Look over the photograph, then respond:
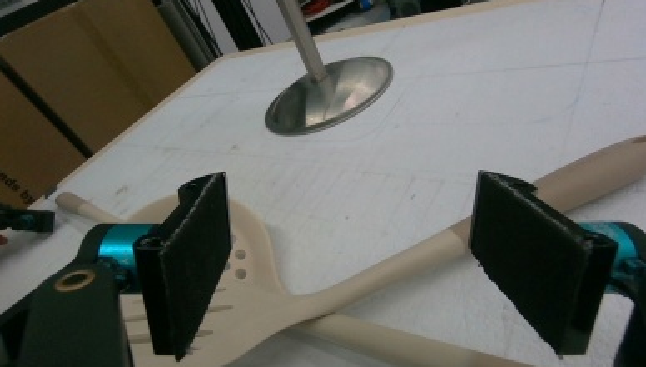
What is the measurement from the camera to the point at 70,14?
1.675m

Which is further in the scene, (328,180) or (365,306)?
(328,180)

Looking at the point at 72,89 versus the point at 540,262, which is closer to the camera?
the point at 540,262

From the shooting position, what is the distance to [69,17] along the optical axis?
5.484ft

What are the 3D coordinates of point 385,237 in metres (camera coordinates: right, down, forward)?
(0.037, 0.032, 0.215)

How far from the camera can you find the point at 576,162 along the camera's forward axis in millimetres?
180

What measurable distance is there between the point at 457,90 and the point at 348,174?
11.8 cm

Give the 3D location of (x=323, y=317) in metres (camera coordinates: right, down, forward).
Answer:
(0.000, 0.064, 0.172)

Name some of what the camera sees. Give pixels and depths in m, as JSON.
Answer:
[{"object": "smooth matt slotted spatula", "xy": [293, 299], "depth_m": 0.178}]

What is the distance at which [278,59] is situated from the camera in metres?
0.558

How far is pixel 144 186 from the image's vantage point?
407mm

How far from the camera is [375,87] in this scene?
1.141 feet

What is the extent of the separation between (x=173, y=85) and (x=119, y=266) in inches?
88.10

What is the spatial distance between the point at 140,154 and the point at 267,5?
2.189m

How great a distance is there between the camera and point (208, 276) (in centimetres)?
8.5

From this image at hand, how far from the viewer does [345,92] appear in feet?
1.181

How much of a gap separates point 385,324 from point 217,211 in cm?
11.9

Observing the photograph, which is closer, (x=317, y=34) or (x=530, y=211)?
(x=530, y=211)
